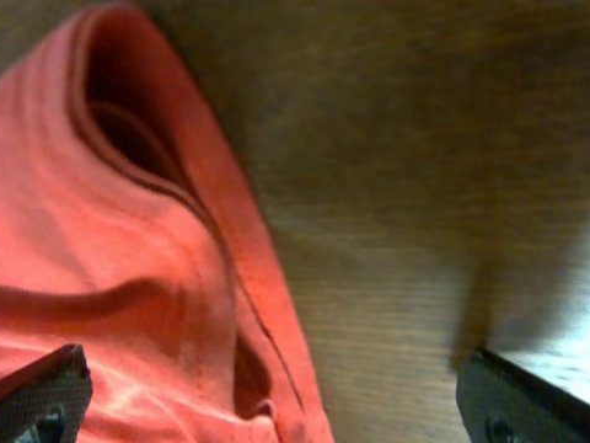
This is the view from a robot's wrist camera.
in-plane offset from the tool axis to the red cloth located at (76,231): left: 56 mm, up: 21 mm
fingers to the red cloth forward along the gripper's pointing direction: 30 mm
